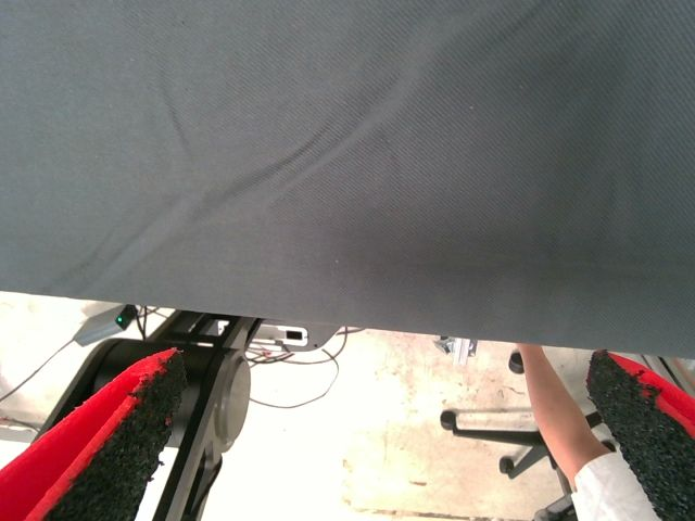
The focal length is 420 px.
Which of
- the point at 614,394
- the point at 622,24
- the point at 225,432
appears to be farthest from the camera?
the point at 225,432

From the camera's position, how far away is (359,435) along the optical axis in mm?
1696

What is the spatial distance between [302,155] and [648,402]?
12.6cm

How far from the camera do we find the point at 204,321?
69.1 cm

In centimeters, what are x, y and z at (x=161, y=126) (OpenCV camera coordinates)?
(-6.9, -5.2, 15.1)

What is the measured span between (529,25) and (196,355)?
0.483 meters

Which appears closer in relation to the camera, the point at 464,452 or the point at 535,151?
the point at 535,151

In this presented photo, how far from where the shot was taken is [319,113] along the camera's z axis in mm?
145

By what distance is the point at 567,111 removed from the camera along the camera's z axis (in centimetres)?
13.9

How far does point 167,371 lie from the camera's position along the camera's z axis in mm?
87

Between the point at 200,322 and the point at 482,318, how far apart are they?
0.576 metres

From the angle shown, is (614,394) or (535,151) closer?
(614,394)

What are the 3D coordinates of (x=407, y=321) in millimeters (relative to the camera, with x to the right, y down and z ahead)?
(27, 25, 197)

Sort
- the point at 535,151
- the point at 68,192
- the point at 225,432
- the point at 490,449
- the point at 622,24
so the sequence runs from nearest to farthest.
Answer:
the point at 622,24
the point at 535,151
the point at 68,192
the point at 225,432
the point at 490,449

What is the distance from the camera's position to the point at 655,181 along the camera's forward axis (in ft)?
0.493

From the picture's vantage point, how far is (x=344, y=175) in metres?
0.158

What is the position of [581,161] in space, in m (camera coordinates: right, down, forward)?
(0.083, -0.038, 0.148)

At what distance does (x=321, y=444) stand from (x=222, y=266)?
5.674ft

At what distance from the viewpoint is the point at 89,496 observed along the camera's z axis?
2.44 inches

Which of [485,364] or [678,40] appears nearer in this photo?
[678,40]

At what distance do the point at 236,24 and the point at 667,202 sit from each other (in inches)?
6.49

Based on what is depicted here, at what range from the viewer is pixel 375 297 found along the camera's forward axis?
190 mm

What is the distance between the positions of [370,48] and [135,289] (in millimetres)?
149
